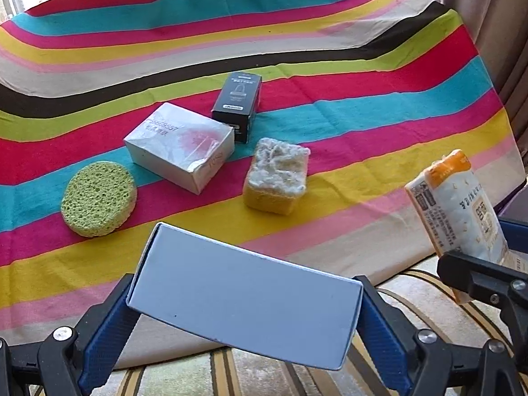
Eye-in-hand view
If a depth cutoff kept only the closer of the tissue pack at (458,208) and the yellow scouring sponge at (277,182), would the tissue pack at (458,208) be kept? yes
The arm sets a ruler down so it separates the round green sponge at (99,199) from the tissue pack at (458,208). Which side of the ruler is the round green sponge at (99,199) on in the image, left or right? left
